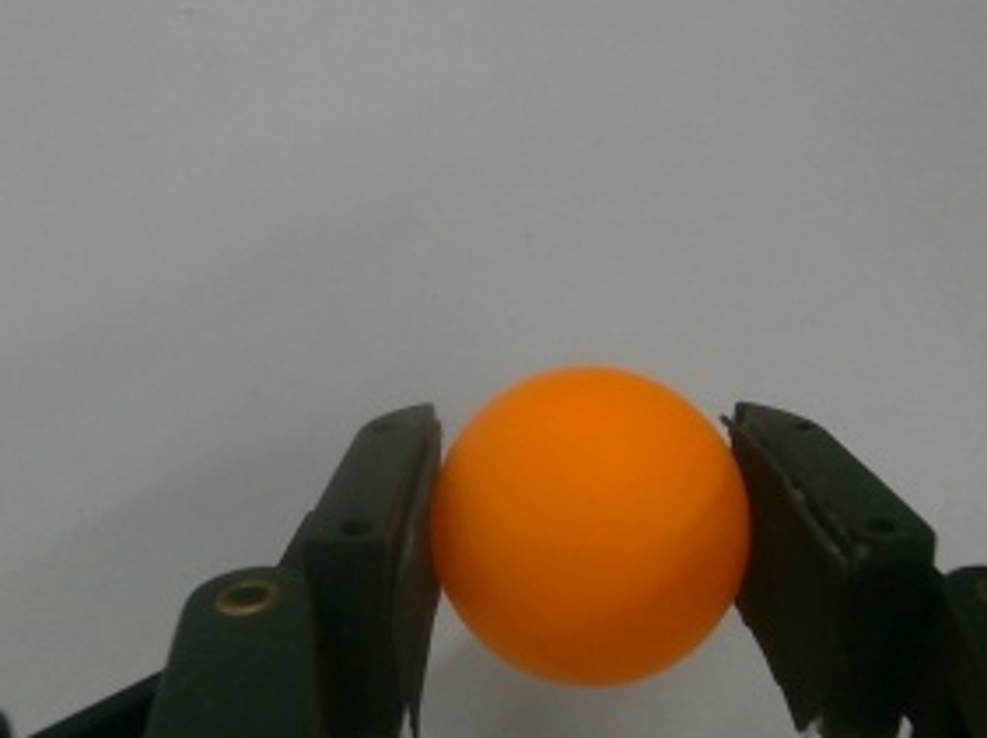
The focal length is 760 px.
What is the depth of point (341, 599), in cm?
7.3
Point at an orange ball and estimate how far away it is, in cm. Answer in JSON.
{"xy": [589, 501], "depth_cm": 7.3}
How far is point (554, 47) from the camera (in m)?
0.250
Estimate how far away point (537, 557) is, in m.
0.075
